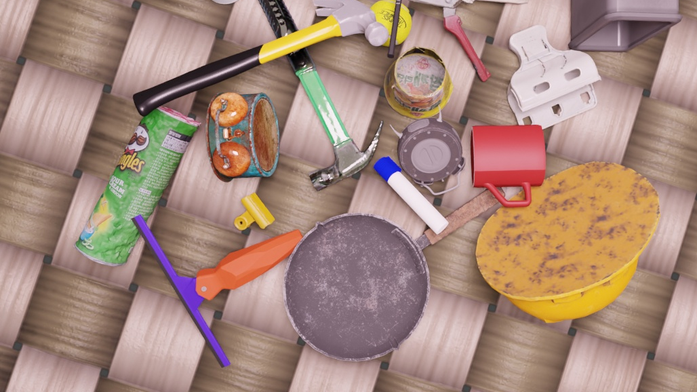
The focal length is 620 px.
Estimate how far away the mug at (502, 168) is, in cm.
86.9
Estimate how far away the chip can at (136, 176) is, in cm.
85.3
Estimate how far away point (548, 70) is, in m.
0.835
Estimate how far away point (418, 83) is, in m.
0.810
